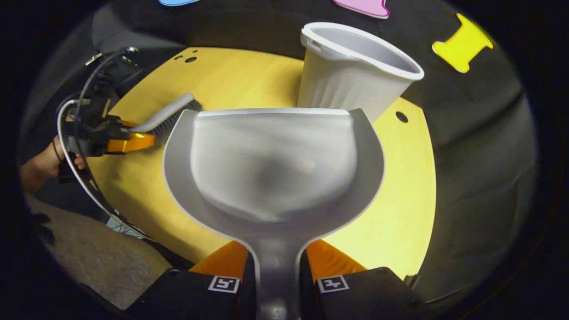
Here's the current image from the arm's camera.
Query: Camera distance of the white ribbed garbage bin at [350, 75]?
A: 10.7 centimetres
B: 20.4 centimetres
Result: B
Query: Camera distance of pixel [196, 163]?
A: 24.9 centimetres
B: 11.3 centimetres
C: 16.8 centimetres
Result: C
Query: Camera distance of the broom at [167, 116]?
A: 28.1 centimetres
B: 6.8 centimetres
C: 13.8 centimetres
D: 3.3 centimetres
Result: A
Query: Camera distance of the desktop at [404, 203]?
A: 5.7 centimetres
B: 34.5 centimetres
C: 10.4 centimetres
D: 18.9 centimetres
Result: B
